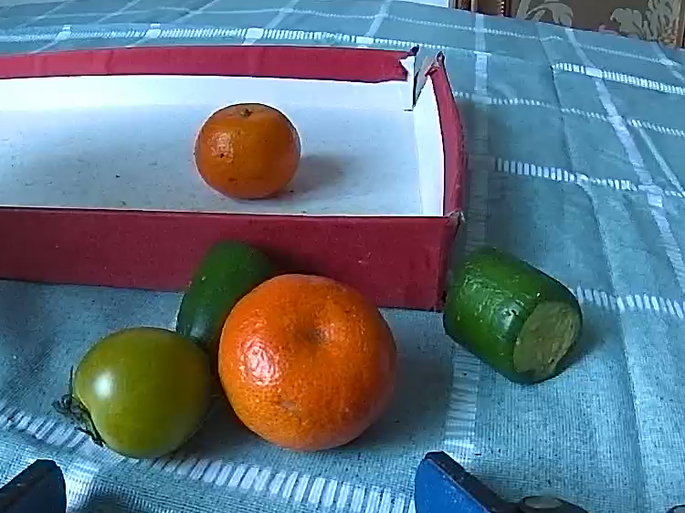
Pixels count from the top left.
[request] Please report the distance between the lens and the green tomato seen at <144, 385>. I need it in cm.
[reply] 15.8 centimeters
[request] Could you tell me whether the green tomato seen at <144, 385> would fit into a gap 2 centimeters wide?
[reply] no
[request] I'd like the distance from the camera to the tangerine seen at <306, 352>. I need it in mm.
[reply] 156 millimeters
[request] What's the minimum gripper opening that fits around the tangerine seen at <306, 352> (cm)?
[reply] 4.2 centimeters
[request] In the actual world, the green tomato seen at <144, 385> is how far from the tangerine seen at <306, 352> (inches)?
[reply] 1.5 inches
